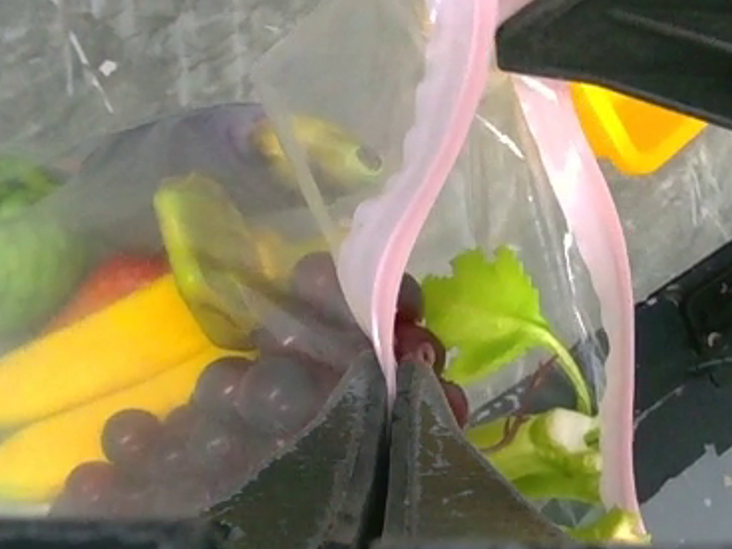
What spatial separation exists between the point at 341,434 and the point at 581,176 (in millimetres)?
147

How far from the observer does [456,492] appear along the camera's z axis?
0.285 ft

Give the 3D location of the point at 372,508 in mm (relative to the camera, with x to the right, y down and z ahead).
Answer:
(1, 24, 88)

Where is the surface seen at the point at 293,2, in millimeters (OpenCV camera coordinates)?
(-38, -145, 463)

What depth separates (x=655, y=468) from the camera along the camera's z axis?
21.53 inches

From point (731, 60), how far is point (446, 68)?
0.307ft

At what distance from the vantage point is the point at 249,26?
0.46 meters

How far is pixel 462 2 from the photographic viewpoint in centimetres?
16.8

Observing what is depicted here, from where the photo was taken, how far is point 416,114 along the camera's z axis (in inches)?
6.30

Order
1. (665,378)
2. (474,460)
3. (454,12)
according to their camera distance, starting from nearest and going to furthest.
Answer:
(474,460)
(454,12)
(665,378)

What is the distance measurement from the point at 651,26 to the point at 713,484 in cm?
44.5

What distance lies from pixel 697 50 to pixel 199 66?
291 millimetres

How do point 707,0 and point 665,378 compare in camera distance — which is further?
point 665,378

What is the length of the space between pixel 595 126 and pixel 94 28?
266 millimetres

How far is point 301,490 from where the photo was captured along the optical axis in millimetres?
89

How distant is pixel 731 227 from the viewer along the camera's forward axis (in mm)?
580

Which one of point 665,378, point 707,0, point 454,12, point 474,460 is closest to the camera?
point 474,460

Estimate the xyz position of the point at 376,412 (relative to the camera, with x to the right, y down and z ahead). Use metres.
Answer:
(0.002, 0.018, 0.114)

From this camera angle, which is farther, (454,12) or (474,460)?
(454,12)

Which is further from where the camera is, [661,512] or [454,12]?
[661,512]

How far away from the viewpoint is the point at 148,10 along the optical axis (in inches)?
17.16

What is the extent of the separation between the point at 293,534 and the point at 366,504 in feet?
0.04

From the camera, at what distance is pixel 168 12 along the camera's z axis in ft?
1.44
